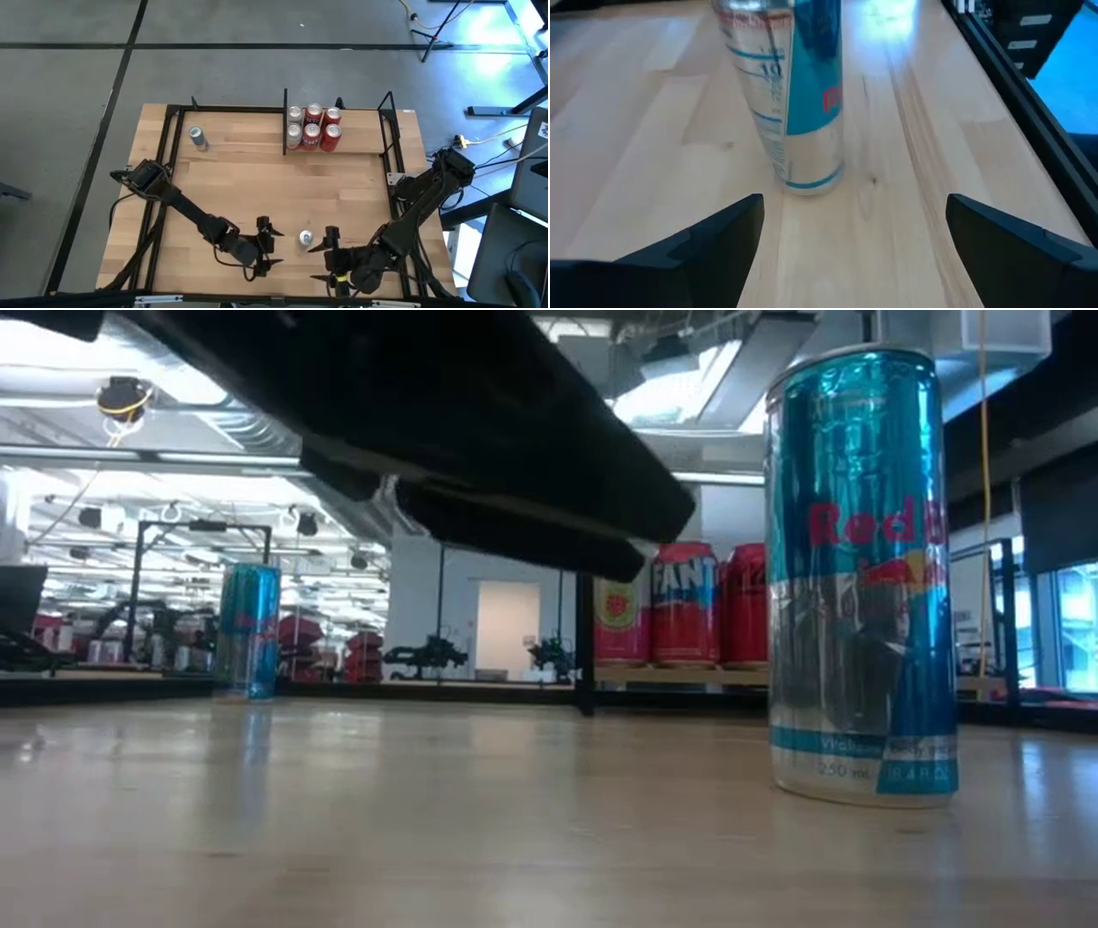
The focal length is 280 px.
Relative to the gripper, is the can @ x=783, y=90 on the left?
Answer:
Yes.
As viewed from the wrist camera, by how much is the can @ x=783, y=90 above or below the gripper's line?
Answer:
Up: 4.1 cm.
Along the tool's pointing axis, how far past the tip is the can @ x=783, y=90?
Answer:
~3.5 cm.
